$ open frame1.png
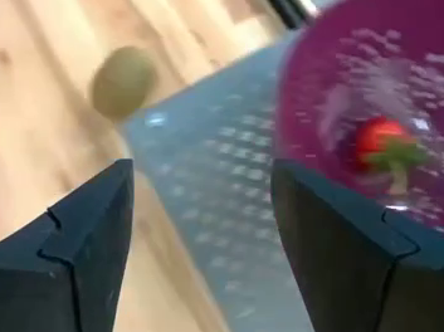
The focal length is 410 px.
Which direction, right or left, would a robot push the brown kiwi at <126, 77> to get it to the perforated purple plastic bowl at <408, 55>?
right

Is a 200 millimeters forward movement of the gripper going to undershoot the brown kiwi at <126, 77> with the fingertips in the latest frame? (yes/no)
yes

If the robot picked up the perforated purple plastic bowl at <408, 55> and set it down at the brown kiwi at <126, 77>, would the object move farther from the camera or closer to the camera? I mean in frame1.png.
farther

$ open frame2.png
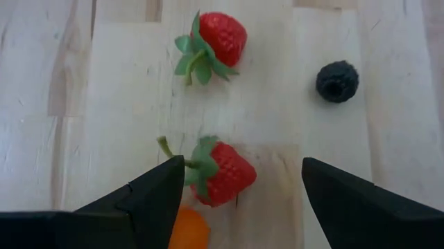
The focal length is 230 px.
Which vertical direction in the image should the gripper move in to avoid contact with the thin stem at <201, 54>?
down

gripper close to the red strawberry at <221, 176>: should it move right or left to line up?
left

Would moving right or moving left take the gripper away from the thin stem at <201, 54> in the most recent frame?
right

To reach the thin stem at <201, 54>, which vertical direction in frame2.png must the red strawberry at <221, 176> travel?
up

